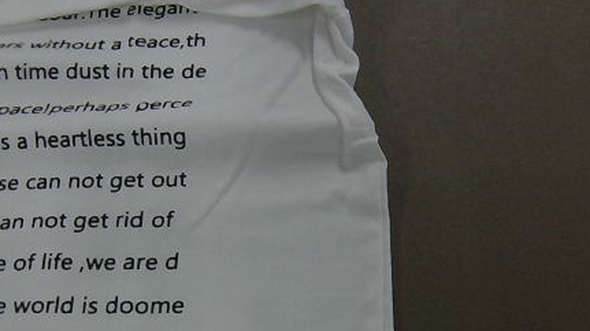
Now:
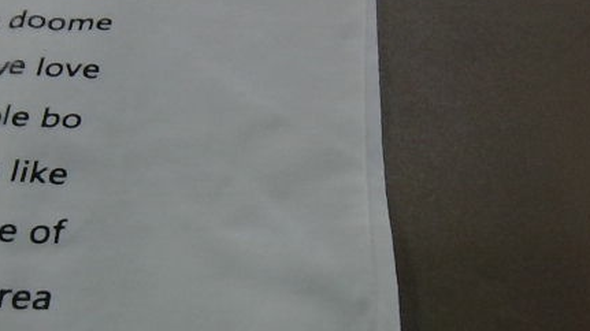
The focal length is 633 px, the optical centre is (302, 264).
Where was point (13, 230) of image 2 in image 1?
out of view
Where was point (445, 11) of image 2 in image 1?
[451, 282]
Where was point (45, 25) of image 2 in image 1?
[133, 309]
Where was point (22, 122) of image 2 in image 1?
out of view
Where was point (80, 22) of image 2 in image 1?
[159, 305]
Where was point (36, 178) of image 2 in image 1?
out of view
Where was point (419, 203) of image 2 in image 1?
out of view
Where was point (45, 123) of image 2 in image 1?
out of view
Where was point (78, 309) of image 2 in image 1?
out of view
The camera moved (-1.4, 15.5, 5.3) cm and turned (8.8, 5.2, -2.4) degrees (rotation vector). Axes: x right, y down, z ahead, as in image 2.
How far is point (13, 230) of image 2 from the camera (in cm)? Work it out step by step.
Match in image 1: out of view, so can't triangulate
Estimated depth ≈ 20.5 cm
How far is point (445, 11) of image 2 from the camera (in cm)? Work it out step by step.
Match in image 1: (451, 282)
Lens distortion: small
With the camera's turn undone = (451, 282) rotated by (-8.8, -5.2, 2.4) degrees = (390, 384)
Disparity in y = 384 − 11 = 373 px
Pixels from centre = 384 − 264 = 120 px
Depth = (focal length × move down − pixels from centre × move ahead) / disparity = (633 × 15.5 − 120 × 5.3) / 373 = (9811.5 − 636) / 373 = 9175.5 / 373 = 24.6 cm
